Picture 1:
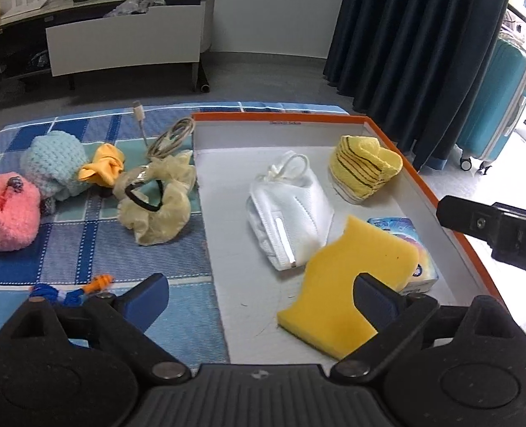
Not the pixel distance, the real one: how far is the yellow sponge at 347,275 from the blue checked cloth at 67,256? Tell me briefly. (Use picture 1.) Approximately 21.9 cm.
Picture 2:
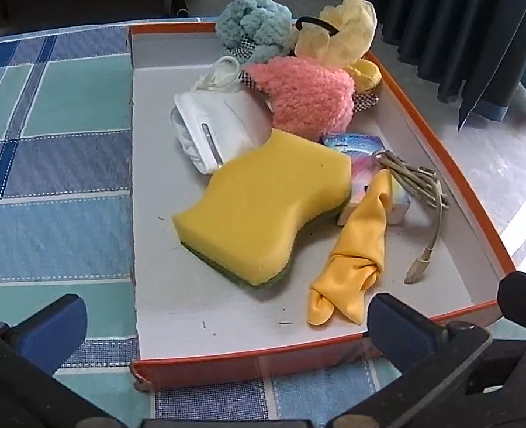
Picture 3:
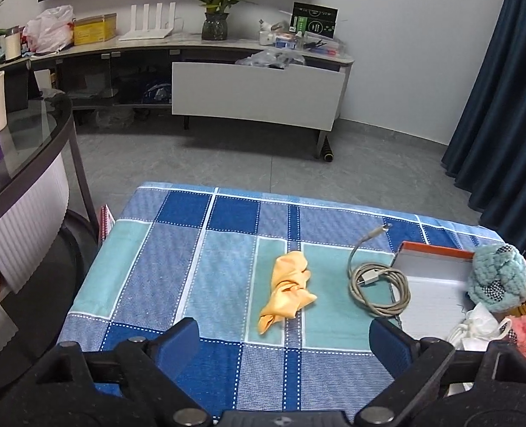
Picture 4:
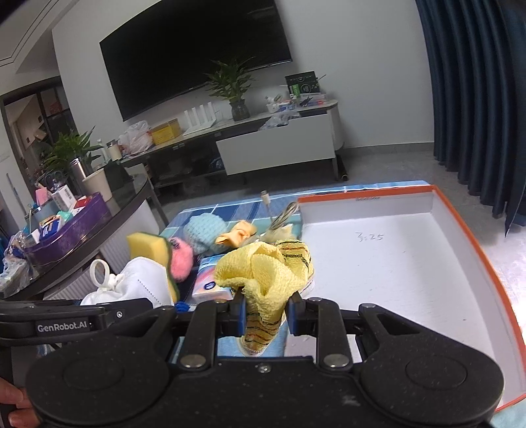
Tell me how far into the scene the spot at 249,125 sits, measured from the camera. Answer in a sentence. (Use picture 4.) The depth is 115.9 cm.
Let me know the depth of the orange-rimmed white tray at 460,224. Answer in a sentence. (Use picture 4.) I'd estimate 21.2 cm.
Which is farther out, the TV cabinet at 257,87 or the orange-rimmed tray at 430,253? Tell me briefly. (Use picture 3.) Looks like the TV cabinet.
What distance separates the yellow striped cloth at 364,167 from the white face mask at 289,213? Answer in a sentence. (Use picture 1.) The distance is about 9.8 cm.
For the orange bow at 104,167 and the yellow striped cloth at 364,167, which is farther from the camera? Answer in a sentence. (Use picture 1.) It's the yellow striped cloth.
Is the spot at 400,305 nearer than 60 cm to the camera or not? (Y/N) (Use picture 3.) Y
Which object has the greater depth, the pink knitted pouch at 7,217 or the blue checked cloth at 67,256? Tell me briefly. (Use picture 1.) Looks like the blue checked cloth.
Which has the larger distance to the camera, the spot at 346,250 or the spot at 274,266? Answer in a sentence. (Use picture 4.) The spot at 346,250 lies farther out.
